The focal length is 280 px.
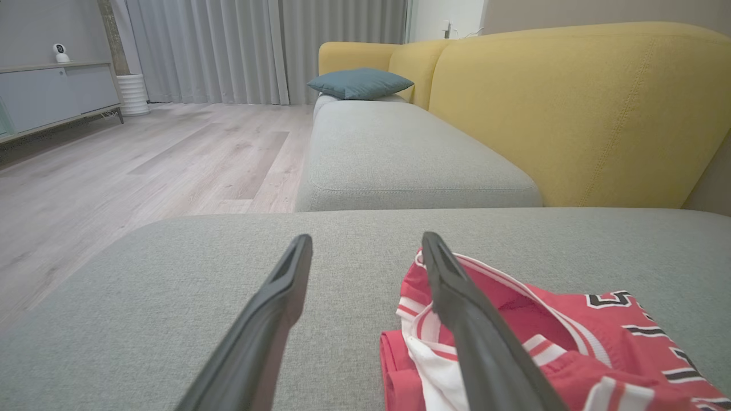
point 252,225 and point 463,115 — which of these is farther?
point 463,115

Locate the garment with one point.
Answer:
(548,337)

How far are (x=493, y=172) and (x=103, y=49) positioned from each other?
3534mm

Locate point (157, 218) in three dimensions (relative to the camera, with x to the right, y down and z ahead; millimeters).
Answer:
(-803, 3, 1058)

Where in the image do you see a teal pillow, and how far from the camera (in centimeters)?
(360,83), 155.2 centimeters

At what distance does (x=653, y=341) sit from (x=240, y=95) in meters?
3.956

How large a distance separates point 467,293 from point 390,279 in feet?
0.669

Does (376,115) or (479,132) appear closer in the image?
(479,132)

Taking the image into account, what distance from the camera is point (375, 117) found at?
106.6 centimetres

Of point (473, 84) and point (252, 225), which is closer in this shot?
point (252, 225)

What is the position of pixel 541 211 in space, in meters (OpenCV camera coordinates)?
(0.283, -0.010, 0.443)

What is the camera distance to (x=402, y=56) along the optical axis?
205.2 centimetres

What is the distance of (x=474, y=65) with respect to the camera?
3.378 ft

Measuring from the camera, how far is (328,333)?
0.222m

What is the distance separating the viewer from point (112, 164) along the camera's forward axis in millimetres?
1526

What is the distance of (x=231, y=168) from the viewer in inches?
60.24

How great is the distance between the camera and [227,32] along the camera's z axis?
9.956ft

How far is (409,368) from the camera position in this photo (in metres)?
0.171

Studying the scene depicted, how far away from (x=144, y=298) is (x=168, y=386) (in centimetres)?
10.7
